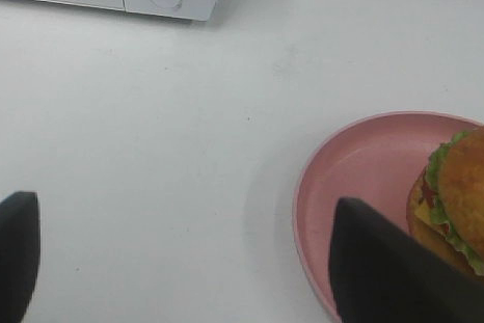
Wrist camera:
Question: Does reaching the burger at (479, 200) mean moving the hand left or right?
Answer: right

Question: Say the depth of the burger at (479, 200). (in metres)
Answer: about 0.280 m

Question: What distance is the round pink plate at (356, 188) from the robot's fingertips, in metres?
Answer: about 0.302 m

